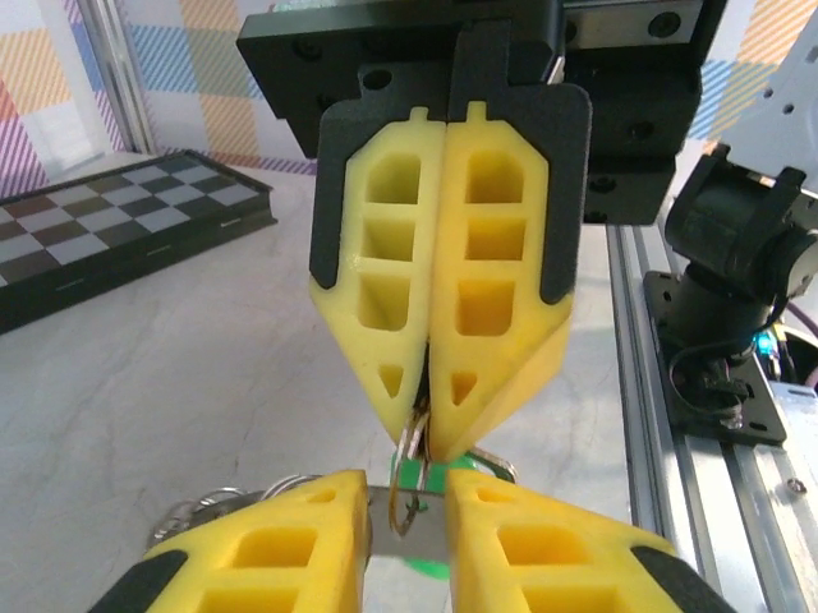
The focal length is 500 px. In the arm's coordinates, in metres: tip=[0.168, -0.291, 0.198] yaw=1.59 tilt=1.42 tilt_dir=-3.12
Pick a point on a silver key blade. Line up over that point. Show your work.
Silver key blade: at (409, 529)
Going straight down, the gripper lands at: (405, 519)
Gap right in the picture ≈ 0.001 m
Gap up in the picture ≈ 0.000 m
Picture right, in the arm's axes = (cos(yaw), sin(yaw)) = (cos(1.59), sin(1.59)) = (-0.019, 1.000)
Picture up, in the arm's axes = (-sin(yaw), cos(yaw)) = (-1.000, -0.019)
Move = gap right * picture right + gap up * picture up = 0.001 * (-0.019, 1.000) + 0.000 * (-1.000, -0.019) = (0.000, 0.001) m
Target = tip + move = (0.168, -0.291) + (0.000, 0.001) = (0.168, -0.290) m
Length of the move = sqrt(0.000^2 + 0.001^2) = 0.001 m
Lined up already (within 0.02 m)? 0.001 < 0.02, so yes
